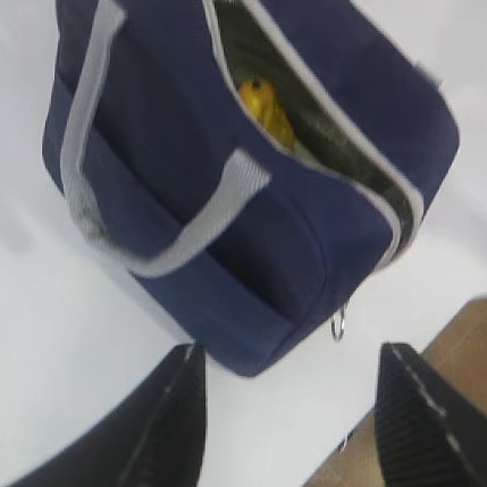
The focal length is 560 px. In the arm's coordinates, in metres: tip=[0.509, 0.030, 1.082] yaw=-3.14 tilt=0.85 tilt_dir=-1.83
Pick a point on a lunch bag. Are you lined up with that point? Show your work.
Lunch bag: at (250, 175)
Spot straight below the gripper: (166, 468)
Offset right in the image ≈ 0.004 m
Offset up in the image ≈ 0.104 m
Image right, in the arm's axes = (cos(yaw), sin(yaw)) = (cos(-3.14), sin(-3.14)) = (-1.000, -0.002)
Image up, in the arm's axes = (-sin(yaw), cos(yaw)) = (0.002, -1.000)
Move = offset right × image right + offset up × image up = 0.004 × (-1.000, -0.002) + 0.104 × (0.002, -1.000) = (-0.004, -0.104) m
Goal = tip + move = (0.509, 0.030) + (-0.004, -0.104) = (0.505, -0.074) m
Distance to move = √((-0.004)² + (-0.104)²) = 0.104 m
Lined up (within 0.02 m)? 0.104 ≥ 0.02, so no
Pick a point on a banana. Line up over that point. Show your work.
Banana: at (266, 112)
Spot straight below the gripper: (166, 468)
Offset right in the image ≈ 0.022 m
Offset up in the image ≈ 0.176 m
Image right, in the arm's axes = (cos(yaw), sin(yaw)) = (cos(-3.14), sin(-3.14)) = (-1.000, -0.002)
Image up, in the arm's axes = (-sin(yaw), cos(yaw)) = (0.002, -1.000)
Move = offset right × image right + offset up × image up = 0.022 × (-1.000, -0.002) + 0.176 × (0.002, -1.000) = (-0.022, -0.176) m
Goal = tip + move = (0.509, 0.030) + (-0.022, -0.176) = (0.487, -0.146) m
Distance to move = √((-0.022)² + (-0.176)²) = 0.177 m
Lined up already (within 0.02 m)? 0.177 ≥ 0.02, so no
